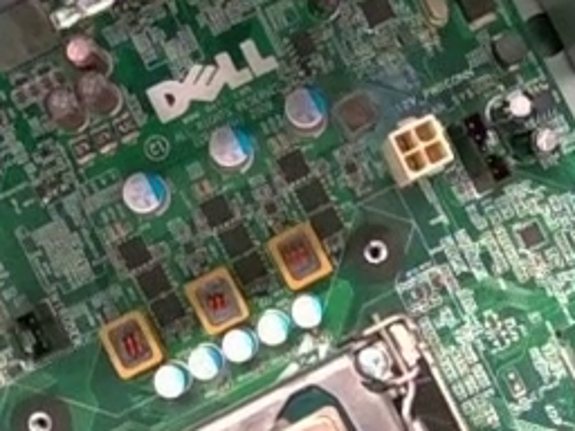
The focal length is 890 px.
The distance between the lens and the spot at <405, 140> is 17.8 cm.
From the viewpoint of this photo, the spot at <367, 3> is 18.8 cm away.
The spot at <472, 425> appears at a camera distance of 18.0 cm.
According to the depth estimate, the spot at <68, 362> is 17.9 cm from the camera.
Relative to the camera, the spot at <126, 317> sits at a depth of 17.3 cm.
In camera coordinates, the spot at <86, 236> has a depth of 18.2 cm.
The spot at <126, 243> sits 18.1 cm from the camera.
